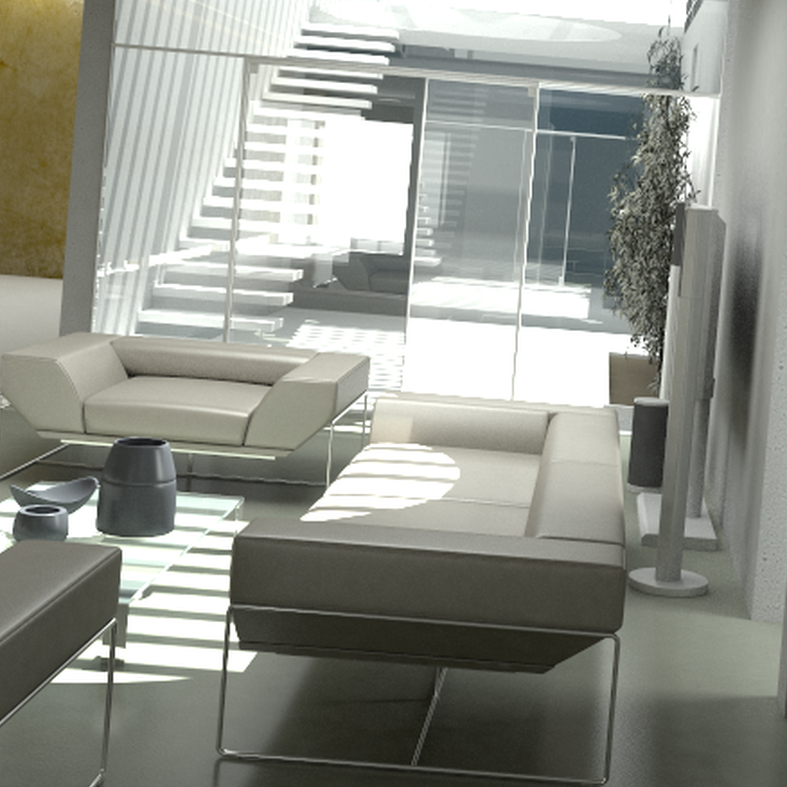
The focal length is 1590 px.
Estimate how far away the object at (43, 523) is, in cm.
526.1
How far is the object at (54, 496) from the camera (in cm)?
564.4
